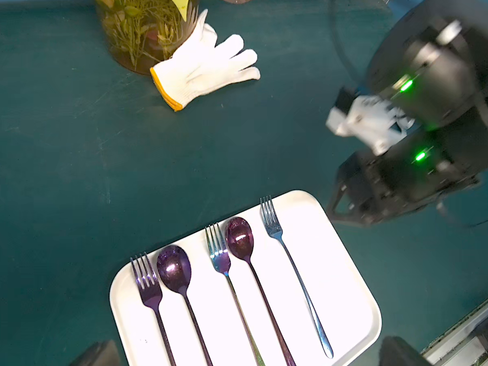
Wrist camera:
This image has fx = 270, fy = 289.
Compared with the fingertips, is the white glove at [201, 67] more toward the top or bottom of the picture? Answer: top
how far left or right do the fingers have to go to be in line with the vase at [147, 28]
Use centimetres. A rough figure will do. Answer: left: 14 centimetres
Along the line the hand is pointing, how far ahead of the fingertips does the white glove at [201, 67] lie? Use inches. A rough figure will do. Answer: 16 inches
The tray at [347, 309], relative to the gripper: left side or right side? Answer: right
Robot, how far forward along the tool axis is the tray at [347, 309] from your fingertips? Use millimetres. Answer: 201 millimetres
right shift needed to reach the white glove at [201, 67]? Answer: nope
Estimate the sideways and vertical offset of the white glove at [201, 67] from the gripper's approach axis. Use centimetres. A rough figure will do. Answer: left: 8 centimetres and up: 5 centimetres
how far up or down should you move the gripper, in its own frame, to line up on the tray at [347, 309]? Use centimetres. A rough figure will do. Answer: down: 22 centimetres
